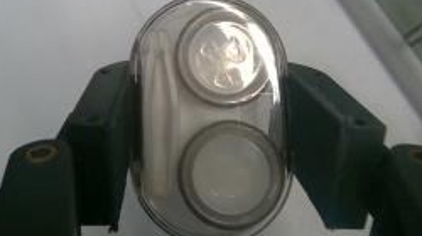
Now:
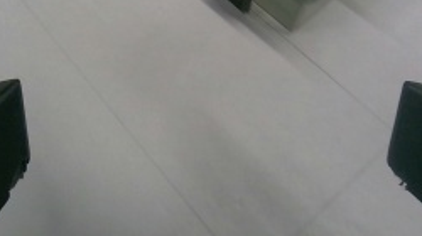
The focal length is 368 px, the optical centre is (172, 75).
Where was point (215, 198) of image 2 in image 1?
out of view
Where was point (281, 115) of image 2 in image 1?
out of view
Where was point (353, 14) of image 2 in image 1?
out of view
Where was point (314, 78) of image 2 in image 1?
out of view
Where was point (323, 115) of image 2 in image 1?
out of view
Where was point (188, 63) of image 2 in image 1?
out of view
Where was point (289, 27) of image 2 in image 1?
out of view
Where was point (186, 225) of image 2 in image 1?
out of view
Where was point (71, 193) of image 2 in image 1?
out of view
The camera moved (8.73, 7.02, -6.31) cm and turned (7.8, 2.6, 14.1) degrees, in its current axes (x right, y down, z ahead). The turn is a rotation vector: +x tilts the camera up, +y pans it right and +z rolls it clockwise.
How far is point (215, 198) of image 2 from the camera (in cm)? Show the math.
Same point in image 1: out of view, so can't triangulate
Depth ≈ 16.5 cm
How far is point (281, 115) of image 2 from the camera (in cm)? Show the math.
Same point in image 1: out of view, so can't triangulate
Depth ≈ 17.6 cm
